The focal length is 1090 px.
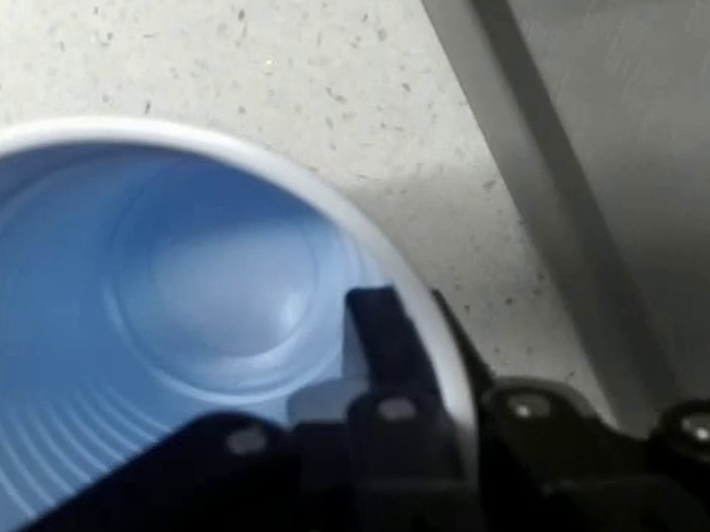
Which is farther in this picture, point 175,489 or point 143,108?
point 143,108

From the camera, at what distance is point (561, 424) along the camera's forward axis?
0.427ft

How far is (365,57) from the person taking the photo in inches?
12.11

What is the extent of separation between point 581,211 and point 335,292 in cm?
10.2

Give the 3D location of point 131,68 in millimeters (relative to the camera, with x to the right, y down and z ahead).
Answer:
(-66, -58, 312)

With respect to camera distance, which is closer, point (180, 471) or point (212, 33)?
point (180, 471)

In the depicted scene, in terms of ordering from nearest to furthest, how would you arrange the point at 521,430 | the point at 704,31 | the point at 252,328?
the point at 521,430 → the point at 252,328 → the point at 704,31

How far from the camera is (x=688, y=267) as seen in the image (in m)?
0.32

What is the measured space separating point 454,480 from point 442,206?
209mm

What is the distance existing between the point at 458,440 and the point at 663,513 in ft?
0.10

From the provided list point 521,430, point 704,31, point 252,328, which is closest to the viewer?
point 521,430

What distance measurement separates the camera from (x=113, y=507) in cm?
10.7

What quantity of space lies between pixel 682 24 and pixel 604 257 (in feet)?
0.21

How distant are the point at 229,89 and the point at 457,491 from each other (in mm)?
221

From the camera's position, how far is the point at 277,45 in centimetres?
30.8

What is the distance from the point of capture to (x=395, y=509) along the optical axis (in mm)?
104

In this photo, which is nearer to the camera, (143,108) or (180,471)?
(180,471)

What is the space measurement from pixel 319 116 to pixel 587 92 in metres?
0.07

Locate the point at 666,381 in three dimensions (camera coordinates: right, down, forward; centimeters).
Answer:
(8.7, 3.3, 32.4)

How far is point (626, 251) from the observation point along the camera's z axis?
12.48 inches

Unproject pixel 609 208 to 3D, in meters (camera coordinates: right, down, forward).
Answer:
(0.069, -0.016, 0.315)

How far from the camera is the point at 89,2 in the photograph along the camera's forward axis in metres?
0.31

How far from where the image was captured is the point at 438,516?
0.338 feet
